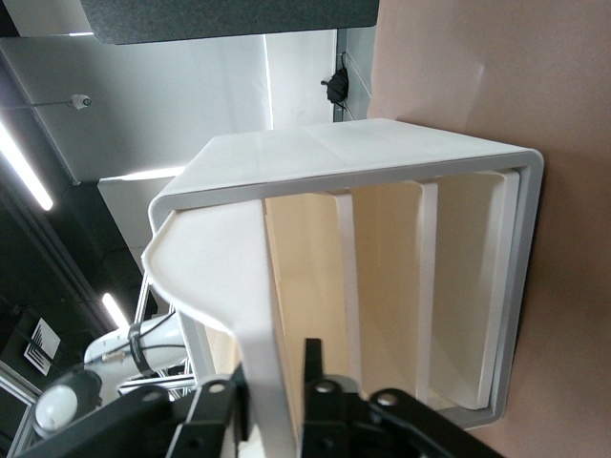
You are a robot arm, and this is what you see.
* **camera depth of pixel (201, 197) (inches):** 9.8
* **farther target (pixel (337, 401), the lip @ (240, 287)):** lip @ (240, 287)
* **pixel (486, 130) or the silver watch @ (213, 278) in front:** not in the image
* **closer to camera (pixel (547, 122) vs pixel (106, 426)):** pixel (106, 426)
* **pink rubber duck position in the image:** can't see any pink rubber duck
